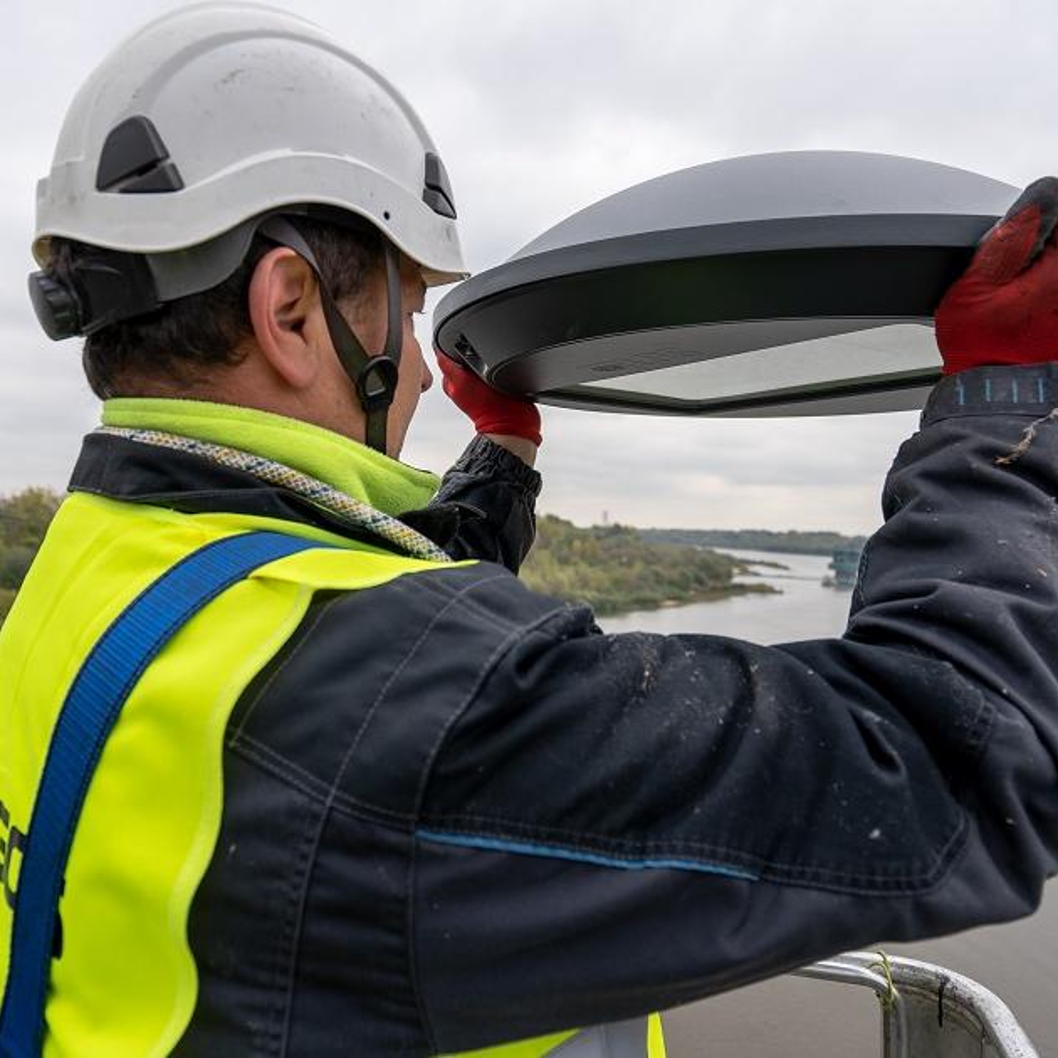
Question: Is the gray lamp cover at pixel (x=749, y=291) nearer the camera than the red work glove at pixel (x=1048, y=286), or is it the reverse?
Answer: red work glove

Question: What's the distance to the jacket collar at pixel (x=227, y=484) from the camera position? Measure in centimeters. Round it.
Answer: 68

